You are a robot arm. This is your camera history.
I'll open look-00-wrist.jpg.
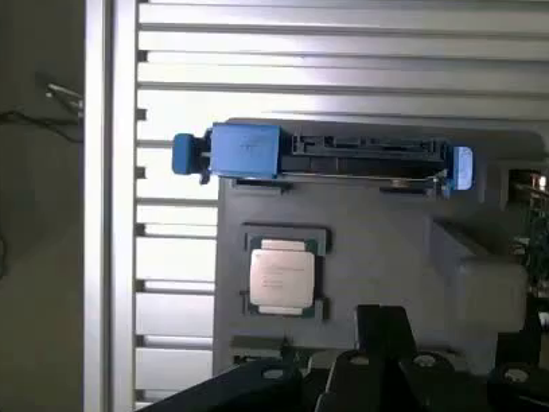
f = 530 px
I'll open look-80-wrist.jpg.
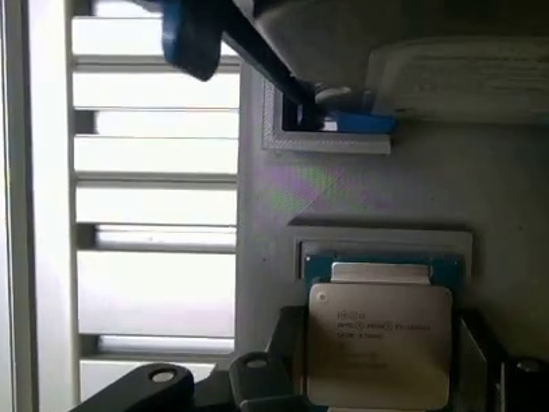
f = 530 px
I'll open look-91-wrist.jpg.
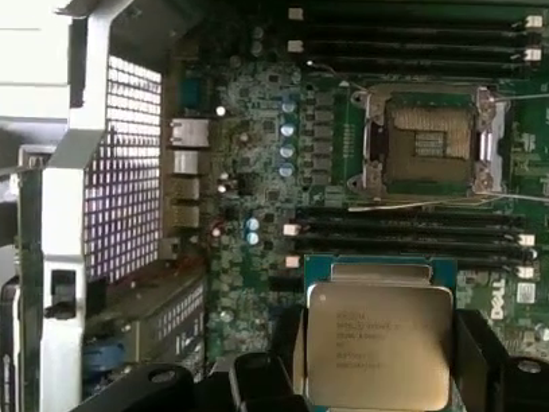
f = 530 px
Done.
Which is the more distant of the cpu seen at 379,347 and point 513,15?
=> Point 513,15
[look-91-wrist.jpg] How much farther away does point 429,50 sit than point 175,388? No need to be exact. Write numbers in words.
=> Twenty-three centimetres
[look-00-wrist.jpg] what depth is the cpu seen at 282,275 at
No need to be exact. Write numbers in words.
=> Thirty-five centimetres
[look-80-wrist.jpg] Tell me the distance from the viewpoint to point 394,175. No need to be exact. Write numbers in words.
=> Seventeen centimetres
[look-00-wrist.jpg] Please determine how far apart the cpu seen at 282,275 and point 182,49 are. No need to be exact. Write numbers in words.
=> Seventeen centimetres
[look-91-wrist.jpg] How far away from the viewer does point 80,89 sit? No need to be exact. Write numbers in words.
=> Twenty-three centimetres
